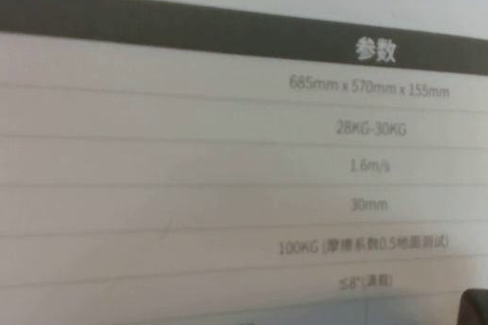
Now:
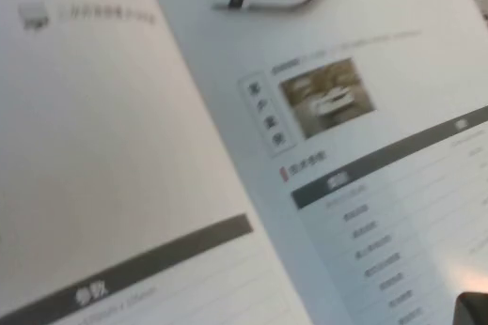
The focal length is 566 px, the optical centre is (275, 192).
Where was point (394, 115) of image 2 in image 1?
out of view
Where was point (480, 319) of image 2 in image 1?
on the gripper
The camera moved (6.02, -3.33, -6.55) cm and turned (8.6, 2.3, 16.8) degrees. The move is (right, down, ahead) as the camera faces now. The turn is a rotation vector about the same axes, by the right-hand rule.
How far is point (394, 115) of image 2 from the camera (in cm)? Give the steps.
Match in image 1: out of view, so can't triangulate
Depth by eye: about 27.5 cm
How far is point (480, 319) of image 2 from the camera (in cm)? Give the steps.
Match in image 1: it moves with the camera, so can't triangulate
Depth by eye: about 9.7 cm
